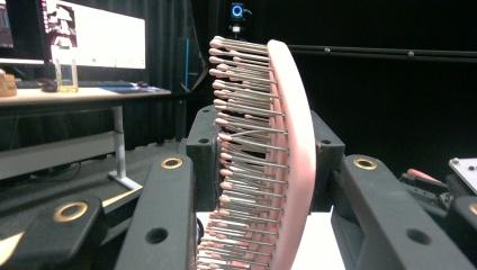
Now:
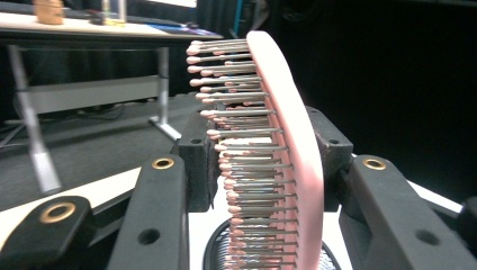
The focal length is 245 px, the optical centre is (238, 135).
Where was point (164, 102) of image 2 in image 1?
[122, 156]
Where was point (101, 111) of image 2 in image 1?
[56, 173]
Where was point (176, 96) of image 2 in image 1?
[135, 149]
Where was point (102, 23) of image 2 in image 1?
[56, 90]
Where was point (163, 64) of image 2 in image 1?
[119, 121]
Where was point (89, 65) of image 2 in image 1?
[42, 129]
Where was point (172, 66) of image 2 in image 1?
[127, 122]
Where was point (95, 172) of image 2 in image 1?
hidden
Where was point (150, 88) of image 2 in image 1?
[107, 144]
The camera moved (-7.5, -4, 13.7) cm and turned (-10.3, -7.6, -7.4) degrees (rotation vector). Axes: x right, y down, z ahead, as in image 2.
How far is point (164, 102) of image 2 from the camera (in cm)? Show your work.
Match in image 1: (122, 156)
Lens distortion: small
Without the rotation = (122, 156) rotated by (10.3, 7.6, 7.4) degrees = (160, 100)
Disparity in x = 160 - 164 = -4 px, too small to triangulate
Depth by eye ≈ 172.6 cm
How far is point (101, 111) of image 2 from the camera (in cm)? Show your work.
Match in image 1: (56, 173)
Lens distortion: small
Without the rotation = (56, 173) rotated by (10.3, 7.6, 7.4) degrees = (102, 108)
Disparity in y = 108 - 111 = -3 px, too small to triangulate
Depth by eye ≈ 191.4 cm
